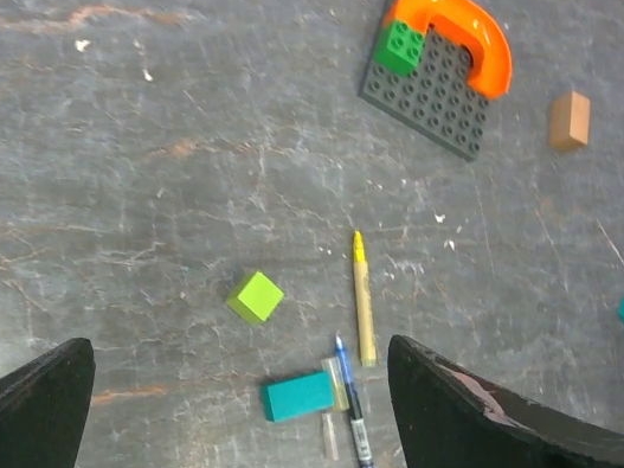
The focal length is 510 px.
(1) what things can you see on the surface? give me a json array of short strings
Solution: ["grey studded plate", "green studded brick", "orange curved piece", "tan block", "bright green cube", "yellow pen or crayon", "blue-tipped pen", "teal block", "small clear pieces"]
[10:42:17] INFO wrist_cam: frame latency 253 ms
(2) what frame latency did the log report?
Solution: 253 ms
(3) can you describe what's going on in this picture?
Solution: a gripper with dark fingers is looking down at a dark grey, marble-patterned surface with small things scattered over it. there are coloured blocks and a couple of pen-like items near the middle and bottom, and a grey studded plate with a green brick and an orange curved piece at the top. nothing is being held at the moment.
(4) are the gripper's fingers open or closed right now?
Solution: they're open, with a wide gap between them.
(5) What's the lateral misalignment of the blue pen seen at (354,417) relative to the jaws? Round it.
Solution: 8 cm right
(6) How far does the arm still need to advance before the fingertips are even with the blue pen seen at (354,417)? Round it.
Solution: 8 cm
